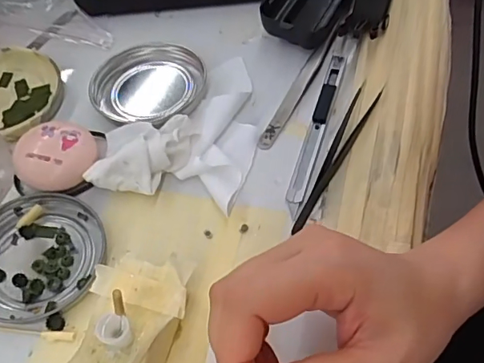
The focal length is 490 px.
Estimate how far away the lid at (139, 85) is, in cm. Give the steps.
Edge pixels: (88, 85), (205, 85)
Real size across the view: about 8.2 cm
Size in pixels = 205 - 88 = 117 px
Distance = focal length * real size / size in pixels = 490 * 8.2 / 117 = 34.3 cm
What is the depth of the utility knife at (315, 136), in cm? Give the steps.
Edge pixels: (343, 54), (291, 216)
Real size across the view: about 11.6 cm
Size in pixels = sqrt((343 - 291)^2 + (216 - 54)^2) = 170 px
Distance = focal length * real size / size in pixels = 490 * 11.6 / 170 = 33.4 cm
